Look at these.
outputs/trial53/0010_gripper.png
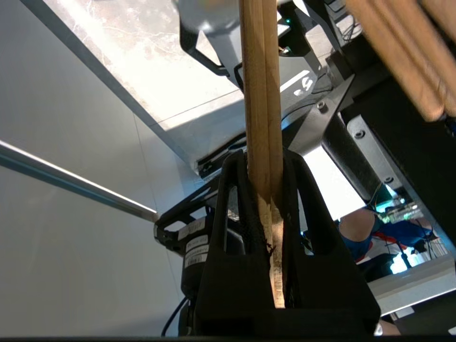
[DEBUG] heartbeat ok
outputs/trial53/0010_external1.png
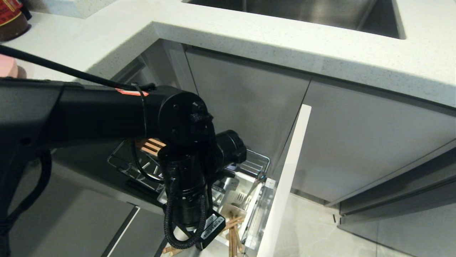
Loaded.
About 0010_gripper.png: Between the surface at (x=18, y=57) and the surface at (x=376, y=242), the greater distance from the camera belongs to the surface at (x=376, y=242).
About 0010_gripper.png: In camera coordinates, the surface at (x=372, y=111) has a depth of 11 inches.
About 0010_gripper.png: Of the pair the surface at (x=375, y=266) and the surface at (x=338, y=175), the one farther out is the surface at (x=375, y=266).
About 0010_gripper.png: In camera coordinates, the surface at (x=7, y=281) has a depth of 13 inches.
